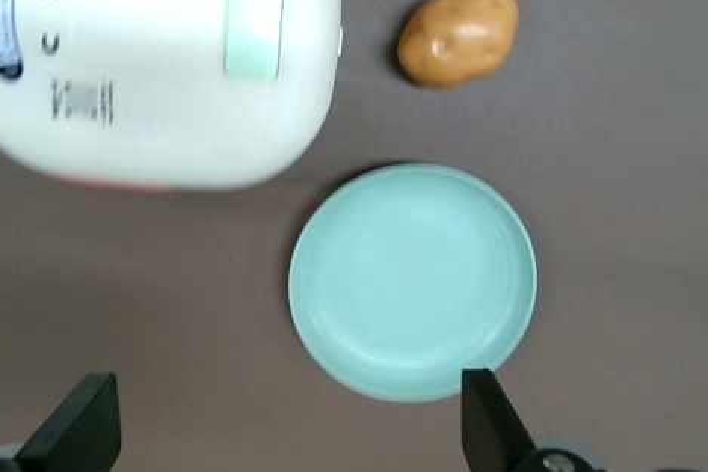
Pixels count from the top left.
Which direction along the image's vertical axis must the gripper shift to point at the rice cooker seen at column 145, row 17? Answer in JSON.
=> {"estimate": "up"}
Fingertip proximity: the button seen at column 251, row 32 or the plate seen at column 412, row 281? Answer in JSON.
=> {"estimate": "button"}
relative position of the potato seen at column 459, row 35 wrt fingertips in gripper coords
[centimeters] Answer in JSON. Count right and up and forward as positive.
=> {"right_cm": 9.5, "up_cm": 11.1, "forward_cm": 25.9}
how much further forward from the gripper tips to the rice cooker seen at column 145, row 17
[centimeters] Answer in JSON.
=> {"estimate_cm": 12.4}
teleop check: sideways distance from claw to the rice cooker seen at column 145, row 17? [centimeters] Answer in JSON. Positive means right.
=> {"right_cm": -7.6}
